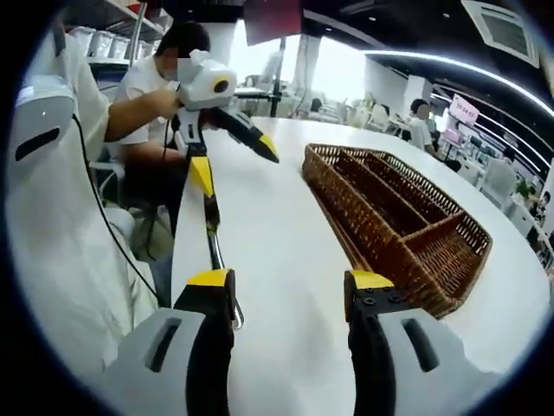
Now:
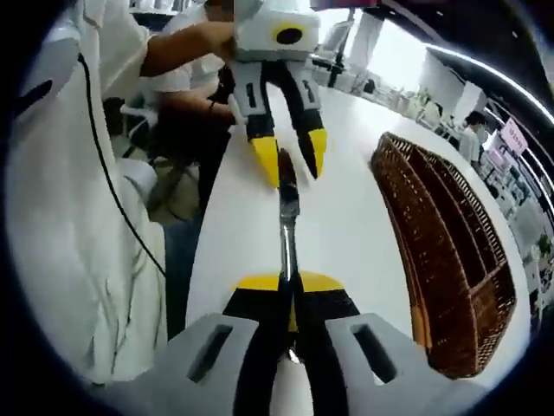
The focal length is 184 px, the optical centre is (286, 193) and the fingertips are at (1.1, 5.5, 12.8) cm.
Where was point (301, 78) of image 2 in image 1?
[234, 112]
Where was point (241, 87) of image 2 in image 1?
[184, 125]
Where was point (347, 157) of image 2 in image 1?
[280, 172]
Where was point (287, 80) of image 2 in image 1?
[223, 115]
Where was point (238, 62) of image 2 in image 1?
[184, 109]
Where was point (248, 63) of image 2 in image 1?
[192, 112]
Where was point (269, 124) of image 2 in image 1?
[203, 149]
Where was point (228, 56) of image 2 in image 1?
[176, 108]
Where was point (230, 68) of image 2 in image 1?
[177, 114]
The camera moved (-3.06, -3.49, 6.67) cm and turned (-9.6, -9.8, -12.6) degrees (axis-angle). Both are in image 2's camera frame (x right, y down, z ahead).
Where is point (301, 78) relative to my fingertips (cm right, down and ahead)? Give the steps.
Match in image 1: (234, 112)
Lens distortion: too large to triangulate
Estimated depth ≈ 16.3 cm
Right of the camera ≈ 1.6 cm
Down from the camera ≈ -11.8 cm
Offset = (right, down, depth) - fingertips = (1.6, -11.8, 16.3) - (1.1, 5.5, 12.8) = (0.5, -17.3, 3.5) cm
Between the fingers? no
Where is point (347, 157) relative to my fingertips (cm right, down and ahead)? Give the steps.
Match in image 1: (280, 172)
Lens distortion: too large to triangulate
Estimated depth ≈ 28.6 cm
Right of the camera ≈ 10.0 cm
Down from the camera ≈ -5.9 cm
Offset = (right, down, depth) - fingertips = (10.0, -5.9, 28.6) - (1.1, 5.5, 12.8) = (8.9, -11.4, 15.8) cm
Between the fingers? no
